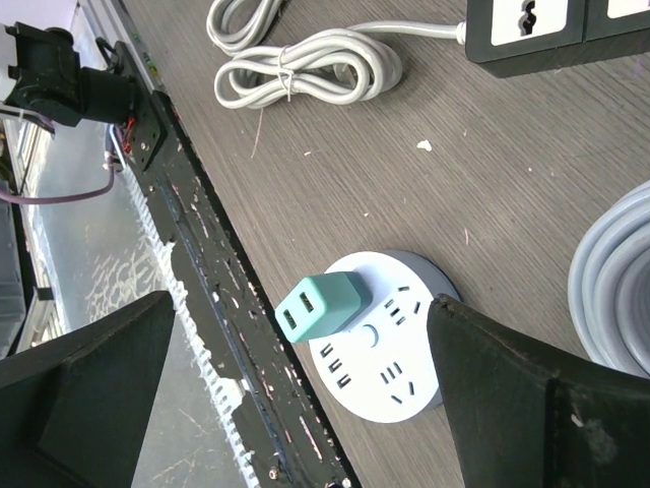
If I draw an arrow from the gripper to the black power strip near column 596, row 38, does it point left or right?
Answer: right
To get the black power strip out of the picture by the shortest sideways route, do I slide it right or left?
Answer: right
